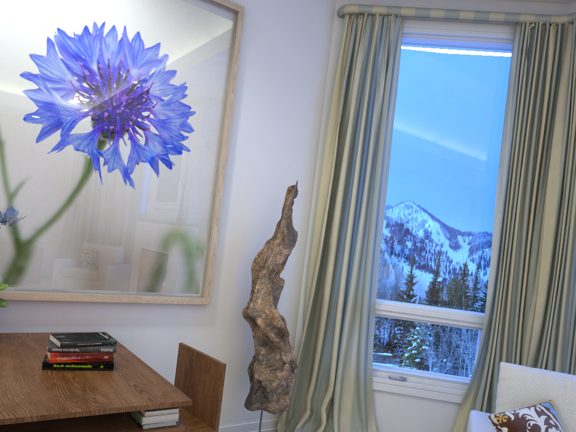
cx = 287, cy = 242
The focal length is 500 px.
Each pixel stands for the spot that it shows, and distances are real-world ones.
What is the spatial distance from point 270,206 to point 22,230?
117cm

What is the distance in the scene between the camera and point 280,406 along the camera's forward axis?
2.37 meters

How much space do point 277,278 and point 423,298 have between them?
890mm

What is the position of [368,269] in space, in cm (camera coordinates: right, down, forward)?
(43, 14, 266)

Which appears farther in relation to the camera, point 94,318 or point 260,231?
point 260,231

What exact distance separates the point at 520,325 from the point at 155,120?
2077 millimetres

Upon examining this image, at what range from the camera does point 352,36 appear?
2.70 m

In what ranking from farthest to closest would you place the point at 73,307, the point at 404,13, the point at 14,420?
the point at 404,13, the point at 73,307, the point at 14,420

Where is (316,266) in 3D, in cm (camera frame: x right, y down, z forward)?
(16, 13, 270)

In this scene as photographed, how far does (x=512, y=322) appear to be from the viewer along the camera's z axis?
2.61m

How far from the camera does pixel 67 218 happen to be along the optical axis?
2052 mm

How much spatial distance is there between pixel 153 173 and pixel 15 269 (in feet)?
2.25

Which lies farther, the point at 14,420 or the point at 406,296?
the point at 406,296

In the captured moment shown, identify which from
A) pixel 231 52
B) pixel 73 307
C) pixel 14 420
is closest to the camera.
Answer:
pixel 14 420

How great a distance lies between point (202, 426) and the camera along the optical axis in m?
1.87

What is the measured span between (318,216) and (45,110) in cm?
142

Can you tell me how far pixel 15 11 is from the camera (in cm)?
189

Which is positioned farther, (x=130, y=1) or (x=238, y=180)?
(x=238, y=180)

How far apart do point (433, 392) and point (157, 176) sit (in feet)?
5.95

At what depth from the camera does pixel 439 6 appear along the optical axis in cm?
271

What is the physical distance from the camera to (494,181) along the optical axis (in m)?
2.73

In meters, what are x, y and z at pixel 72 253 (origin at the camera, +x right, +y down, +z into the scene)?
(-0.90, 0.05, 2.07)

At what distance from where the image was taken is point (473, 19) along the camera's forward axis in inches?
103
